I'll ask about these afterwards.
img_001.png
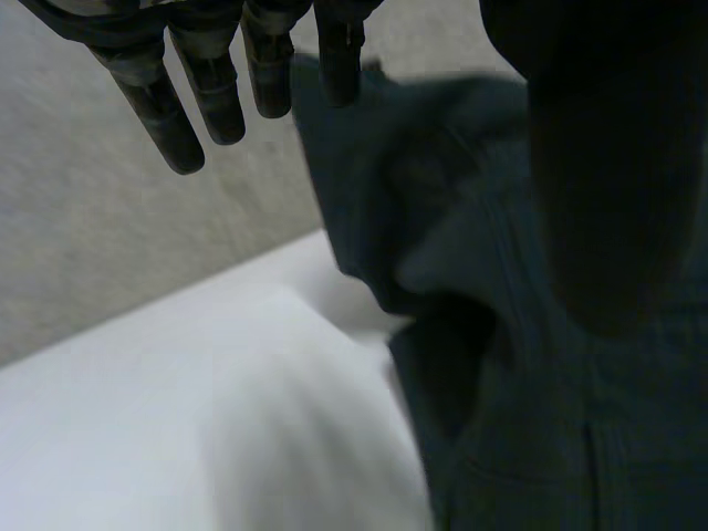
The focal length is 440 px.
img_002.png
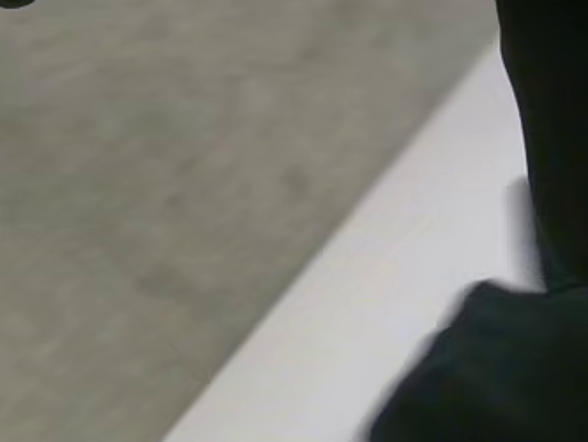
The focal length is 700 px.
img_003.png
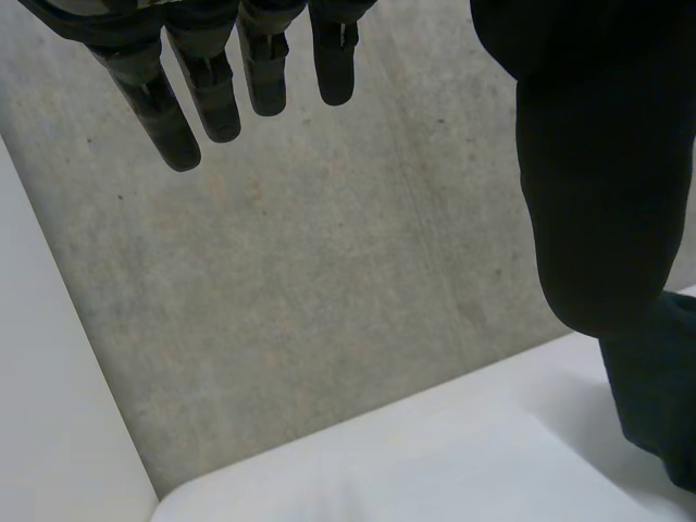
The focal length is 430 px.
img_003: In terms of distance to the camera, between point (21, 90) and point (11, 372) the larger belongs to point (21, 90).
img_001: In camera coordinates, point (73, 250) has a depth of 564 mm.
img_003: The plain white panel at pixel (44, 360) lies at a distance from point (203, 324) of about 213 mm.
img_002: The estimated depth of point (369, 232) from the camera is 724 mm.
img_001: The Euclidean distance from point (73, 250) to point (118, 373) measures 212 mm.
